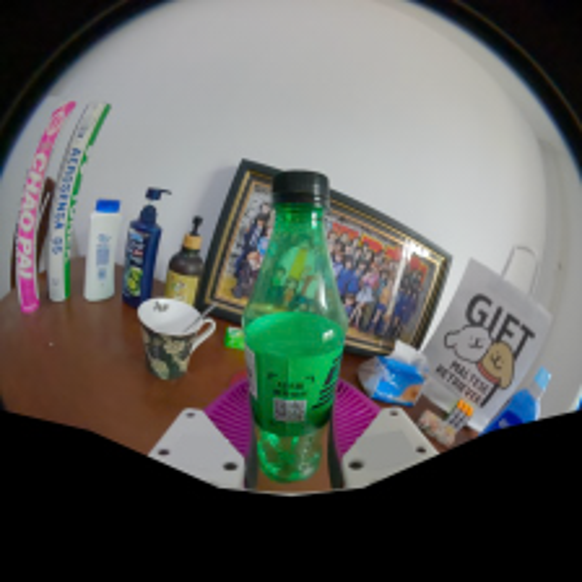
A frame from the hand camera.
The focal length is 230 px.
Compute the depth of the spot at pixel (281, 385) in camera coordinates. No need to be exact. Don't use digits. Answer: nine centimetres
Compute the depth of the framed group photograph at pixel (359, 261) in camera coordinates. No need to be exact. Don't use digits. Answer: fifty-two centimetres
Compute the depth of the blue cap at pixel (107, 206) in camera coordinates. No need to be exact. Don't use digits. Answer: thirty centimetres
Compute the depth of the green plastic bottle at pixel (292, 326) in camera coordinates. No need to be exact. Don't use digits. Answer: nine centimetres
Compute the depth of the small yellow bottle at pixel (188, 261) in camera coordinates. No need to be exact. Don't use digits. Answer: thirty-nine centimetres
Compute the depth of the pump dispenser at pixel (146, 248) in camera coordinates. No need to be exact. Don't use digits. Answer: thirty-six centimetres
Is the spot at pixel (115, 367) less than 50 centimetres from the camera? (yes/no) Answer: yes
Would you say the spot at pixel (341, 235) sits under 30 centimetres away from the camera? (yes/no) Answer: no
